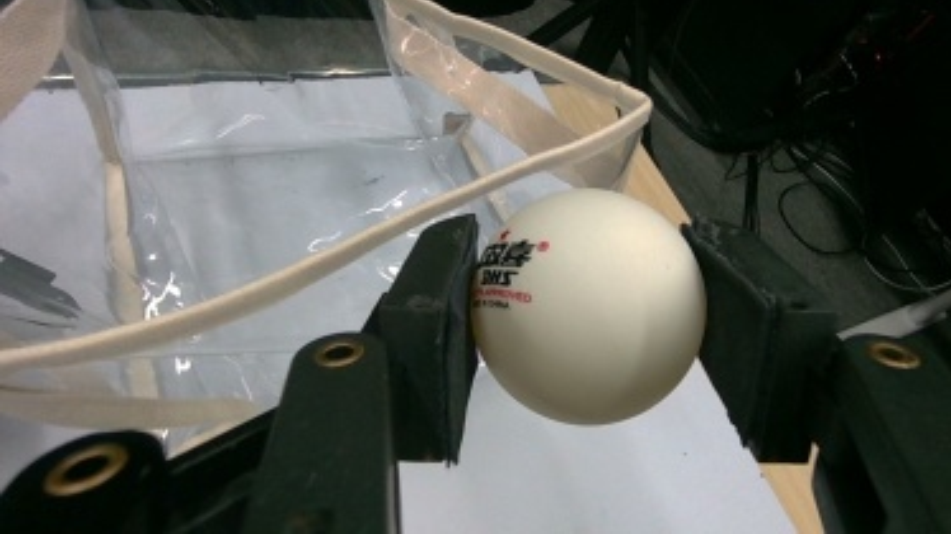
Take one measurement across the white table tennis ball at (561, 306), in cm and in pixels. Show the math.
Physical size: about 3.6 cm
Edge pixels: (474, 306), (703, 306)
Size in the image = 703 - 474 = 229 px
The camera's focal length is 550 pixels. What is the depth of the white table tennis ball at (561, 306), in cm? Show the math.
Distance from the camera = focal length * physical size / size in the image = 550 * 3.6 / 229 = 8.6 cm
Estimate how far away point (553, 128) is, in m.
0.281
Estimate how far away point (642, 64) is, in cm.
141.8
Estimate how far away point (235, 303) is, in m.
0.145
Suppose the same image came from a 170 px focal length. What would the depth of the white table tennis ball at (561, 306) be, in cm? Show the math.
Distance from the camera = focal length * physical size / size in the image = 170 * 3.6 / 229 = 2.7 cm
